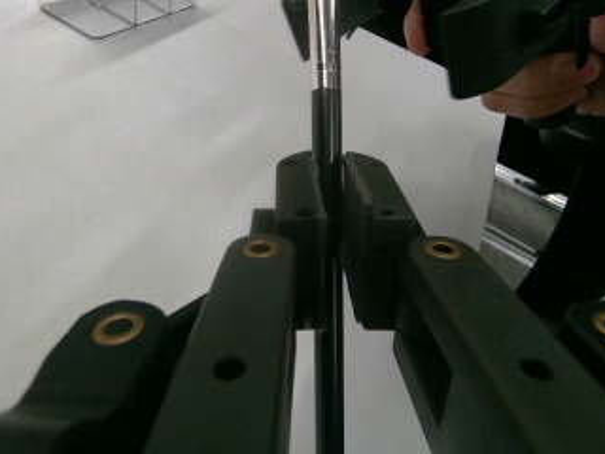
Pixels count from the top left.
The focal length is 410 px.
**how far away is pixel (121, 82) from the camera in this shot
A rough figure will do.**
29 cm, roughly.

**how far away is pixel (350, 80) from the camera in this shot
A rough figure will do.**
39 cm, roughly.

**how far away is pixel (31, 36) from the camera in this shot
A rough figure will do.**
29 cm, roughly.

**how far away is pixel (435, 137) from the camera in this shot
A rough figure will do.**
37 cm, roughly.

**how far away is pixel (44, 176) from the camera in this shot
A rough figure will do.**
22 cm, roughly.

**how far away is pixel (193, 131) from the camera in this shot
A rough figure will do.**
28 cm, roughly.

